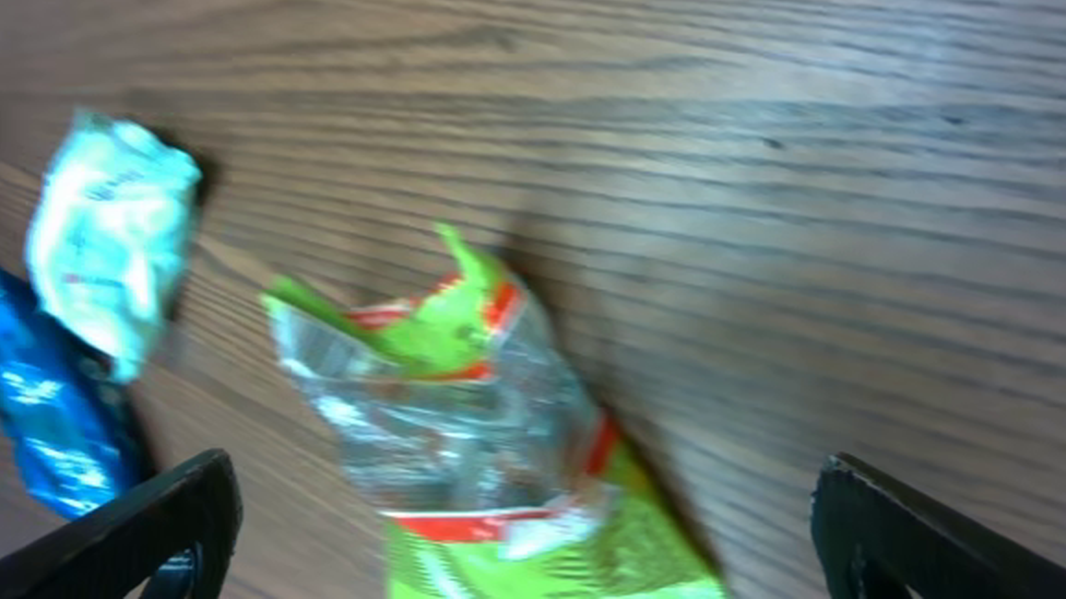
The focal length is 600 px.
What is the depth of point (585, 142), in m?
0.21
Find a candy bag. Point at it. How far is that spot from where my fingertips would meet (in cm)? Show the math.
Where the fingertips would meet: pixel (520, 483), depth ≈ 9.5 cm
Candy bag: pixel (484, 452), depth ≈ 19.4 cm
Ahead = object depth − fingertip depth = 19.4 − 9.5 = 9.9 cm
Right of the fingertips ≈ -1.2 cm
Down from the fingertips ≈ 2.6 cm
Straight-line distance = √(ahead² + right² + down²) = √(9.9² + (-1.2)² + 2.6²) = 10.3 cm
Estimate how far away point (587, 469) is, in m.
0.20
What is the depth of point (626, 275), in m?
0.21
